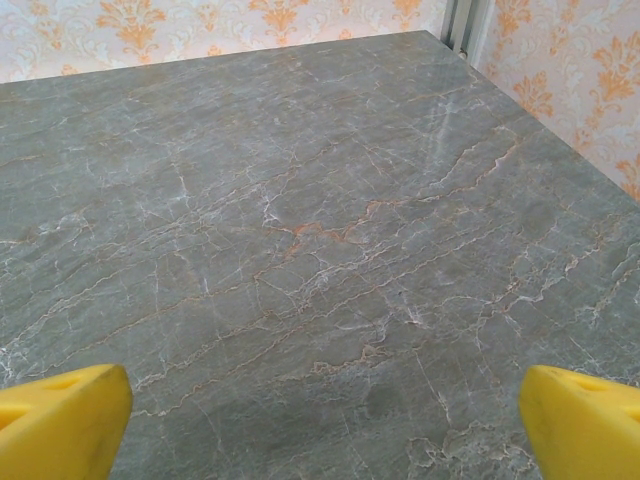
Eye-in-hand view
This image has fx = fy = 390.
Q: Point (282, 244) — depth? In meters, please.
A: About 0.220 m.
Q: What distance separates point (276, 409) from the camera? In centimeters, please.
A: Estimated at 16.0 cm.
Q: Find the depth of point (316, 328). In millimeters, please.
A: The depth is 185 mm.
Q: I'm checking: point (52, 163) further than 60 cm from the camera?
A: Nope.
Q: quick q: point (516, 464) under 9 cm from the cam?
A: Nope.
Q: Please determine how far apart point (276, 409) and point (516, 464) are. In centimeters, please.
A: 9.4 cm
